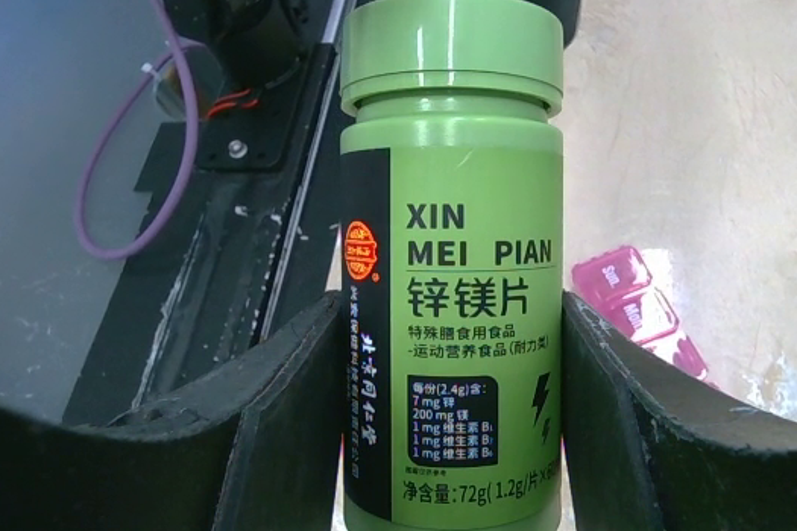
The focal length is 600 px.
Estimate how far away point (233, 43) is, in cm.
42.2
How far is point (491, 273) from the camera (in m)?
0.111
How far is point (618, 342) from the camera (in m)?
0.109
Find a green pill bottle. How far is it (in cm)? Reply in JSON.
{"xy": [453, 73], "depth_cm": 10.9}
